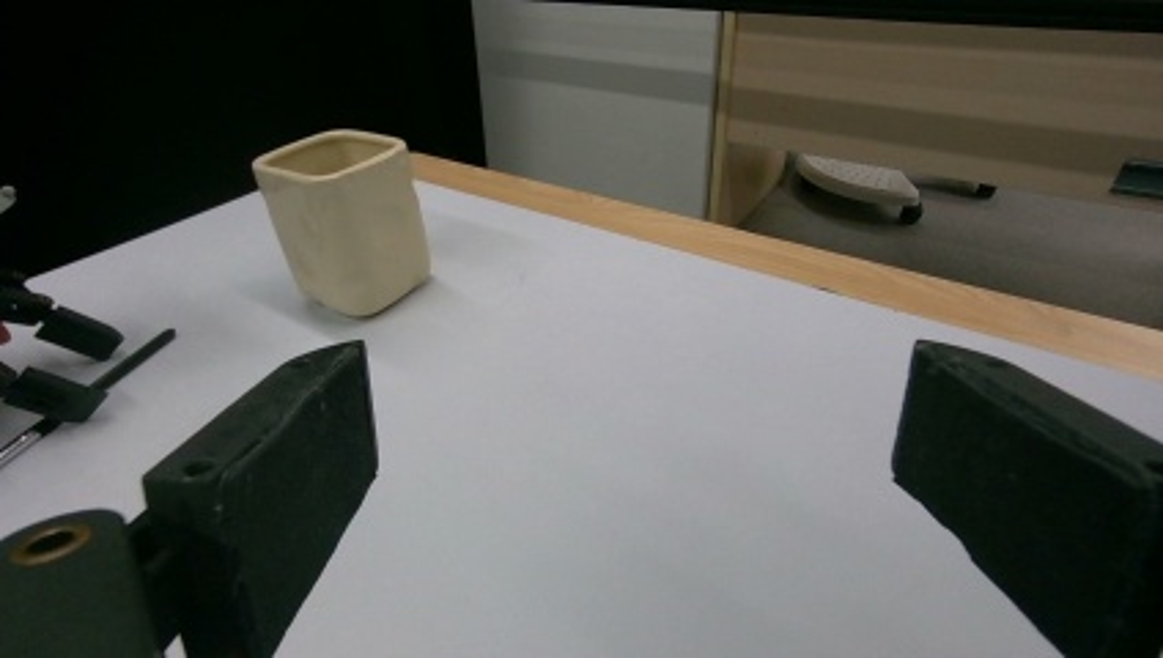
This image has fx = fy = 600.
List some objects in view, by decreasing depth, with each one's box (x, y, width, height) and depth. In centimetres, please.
office chair: [795, 154, 201, 71], 173.5 cm
beige ceramic cup: [252, 129, 179, 189], 36.9 cm

